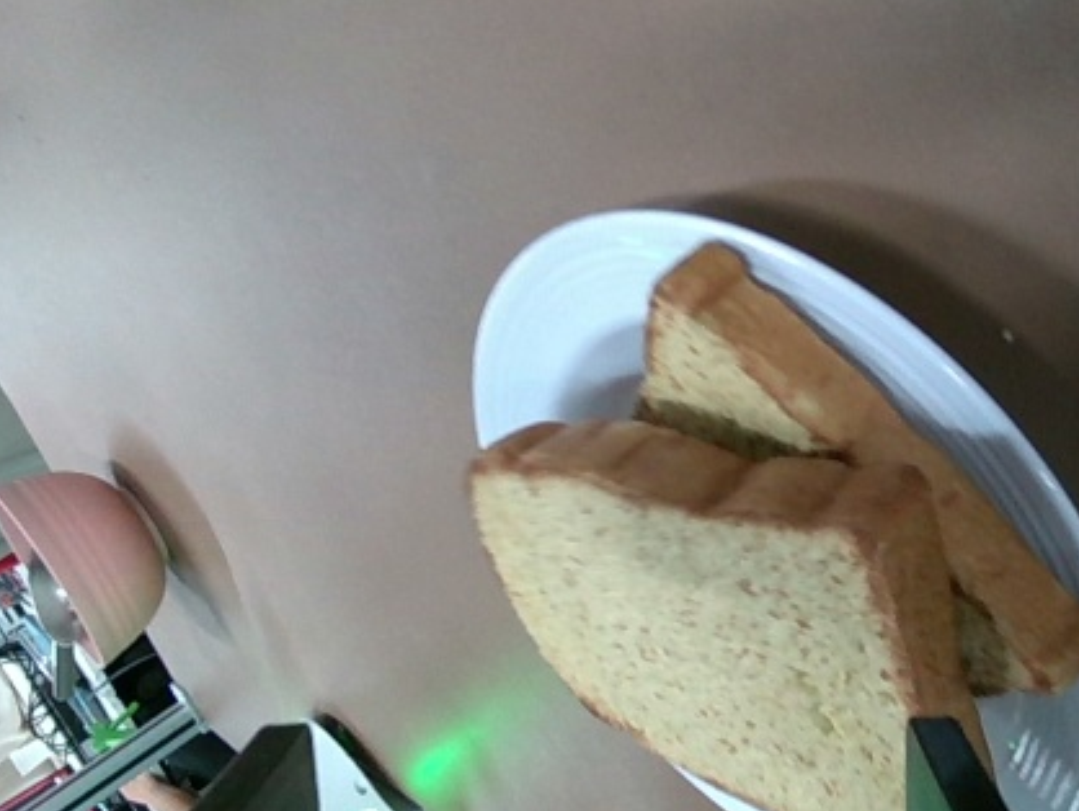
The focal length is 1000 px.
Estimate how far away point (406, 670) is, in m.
0.624
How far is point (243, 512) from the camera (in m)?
0.708
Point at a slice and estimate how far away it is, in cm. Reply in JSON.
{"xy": [744, 613], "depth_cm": 21.5}
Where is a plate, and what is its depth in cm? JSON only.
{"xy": [561, 326], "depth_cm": 28.4}
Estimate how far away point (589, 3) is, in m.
0.263
